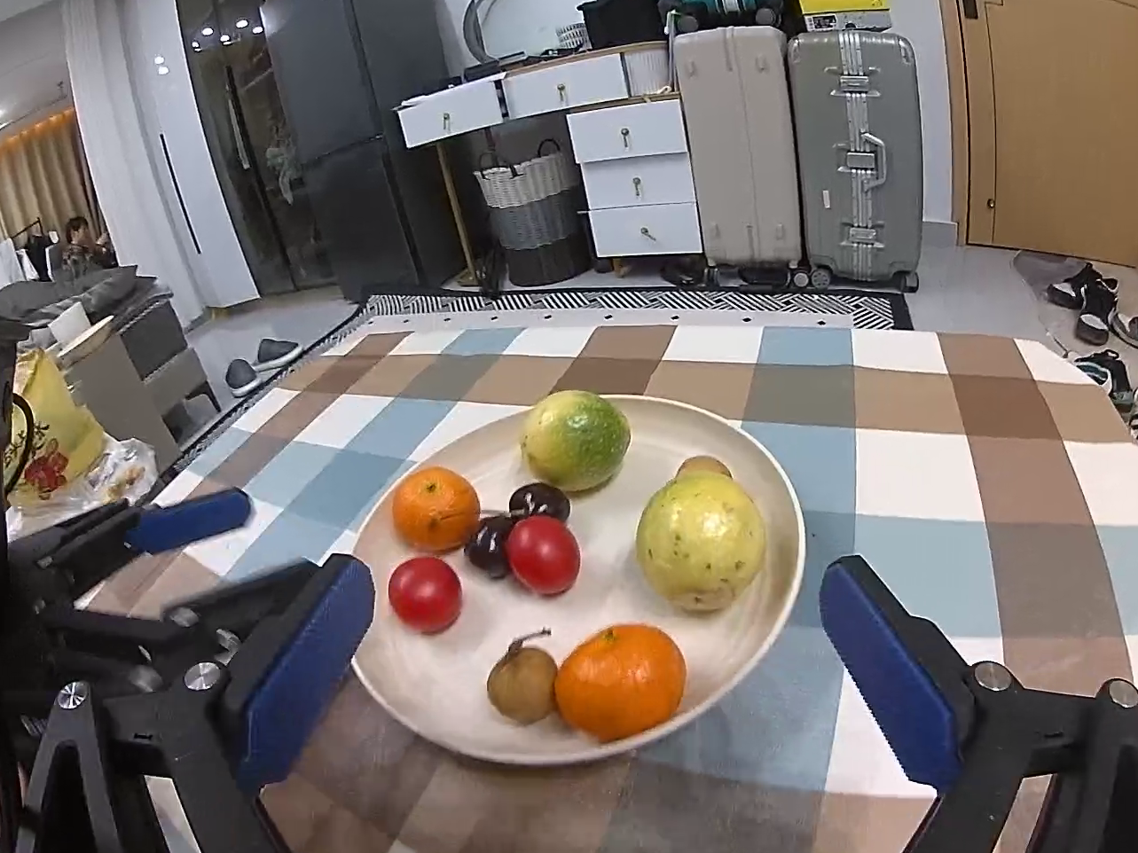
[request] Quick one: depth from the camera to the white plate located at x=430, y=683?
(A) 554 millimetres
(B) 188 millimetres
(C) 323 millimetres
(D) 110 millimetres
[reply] B
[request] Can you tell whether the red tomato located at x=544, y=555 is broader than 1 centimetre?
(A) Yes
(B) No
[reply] A
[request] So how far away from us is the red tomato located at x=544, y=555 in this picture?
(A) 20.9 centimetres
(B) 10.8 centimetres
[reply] A
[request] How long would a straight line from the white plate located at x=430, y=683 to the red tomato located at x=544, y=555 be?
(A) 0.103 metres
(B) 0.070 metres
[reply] B
